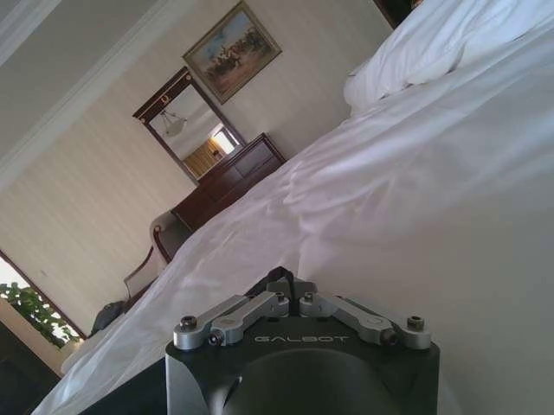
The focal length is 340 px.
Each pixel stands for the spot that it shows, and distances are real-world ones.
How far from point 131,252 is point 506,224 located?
408.6 centimetres

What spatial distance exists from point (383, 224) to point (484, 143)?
3.83 inches

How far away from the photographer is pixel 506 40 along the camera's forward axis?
48.0 cm

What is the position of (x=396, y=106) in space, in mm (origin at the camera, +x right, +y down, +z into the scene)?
(226, -192, 624)

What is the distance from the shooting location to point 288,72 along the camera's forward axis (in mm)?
3348

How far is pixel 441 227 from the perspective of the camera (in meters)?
0.212

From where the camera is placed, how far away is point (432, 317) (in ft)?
0.521

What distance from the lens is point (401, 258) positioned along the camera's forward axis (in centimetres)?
21.7

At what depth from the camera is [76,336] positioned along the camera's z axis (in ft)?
14.957

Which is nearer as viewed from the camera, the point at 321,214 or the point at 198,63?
the point at 321,214

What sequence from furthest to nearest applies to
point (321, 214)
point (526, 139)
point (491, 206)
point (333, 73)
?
point (333, 73) > point (321, 214) > point (526, 139) > point (491, 206)

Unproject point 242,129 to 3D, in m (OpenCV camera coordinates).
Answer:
(-0.318, -0.839, 3.491)

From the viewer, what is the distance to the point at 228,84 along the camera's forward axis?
3.399 metres

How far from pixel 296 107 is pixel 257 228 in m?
3.006

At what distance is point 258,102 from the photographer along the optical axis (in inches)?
134.89

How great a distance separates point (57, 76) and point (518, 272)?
3808 mm

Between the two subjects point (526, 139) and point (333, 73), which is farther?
point (333, 73)

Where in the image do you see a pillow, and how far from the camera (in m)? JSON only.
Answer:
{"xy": [407, 52], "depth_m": 0.745}
